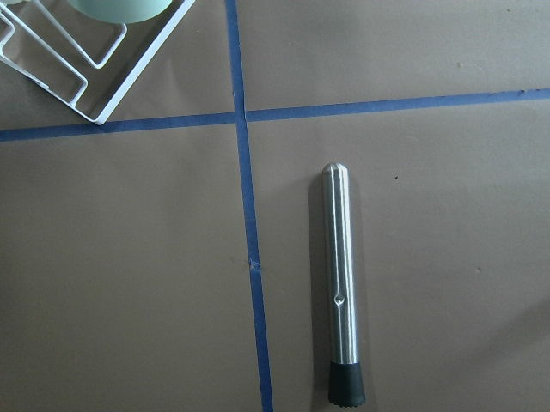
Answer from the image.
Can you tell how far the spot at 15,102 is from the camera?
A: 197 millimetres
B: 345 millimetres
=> B
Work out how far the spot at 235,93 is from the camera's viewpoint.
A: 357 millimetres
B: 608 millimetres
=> A
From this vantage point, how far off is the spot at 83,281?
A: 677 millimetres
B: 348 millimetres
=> B
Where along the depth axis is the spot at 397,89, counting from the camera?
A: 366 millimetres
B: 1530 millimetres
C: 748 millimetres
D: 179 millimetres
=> A
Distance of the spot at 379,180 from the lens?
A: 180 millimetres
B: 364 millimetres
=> B
